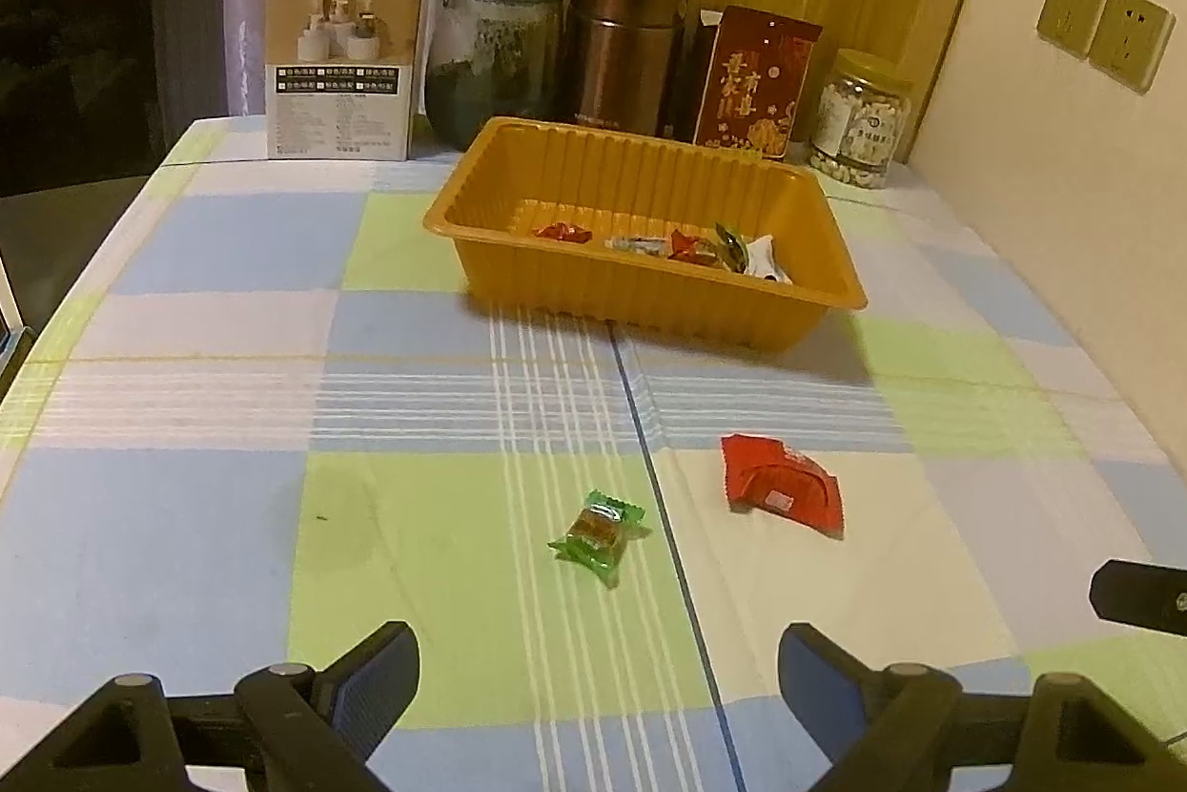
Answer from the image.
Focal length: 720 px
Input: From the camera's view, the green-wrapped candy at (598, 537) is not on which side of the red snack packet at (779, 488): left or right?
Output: Right
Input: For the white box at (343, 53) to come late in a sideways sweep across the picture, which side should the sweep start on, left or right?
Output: Right
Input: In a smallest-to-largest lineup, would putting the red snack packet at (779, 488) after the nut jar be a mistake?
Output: Yes
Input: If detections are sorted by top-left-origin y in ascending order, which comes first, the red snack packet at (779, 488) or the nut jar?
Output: The nut jar
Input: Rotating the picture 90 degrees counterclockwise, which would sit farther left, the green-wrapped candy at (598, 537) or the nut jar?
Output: The nut jar
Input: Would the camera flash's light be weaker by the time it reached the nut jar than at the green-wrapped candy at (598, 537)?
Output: Yes
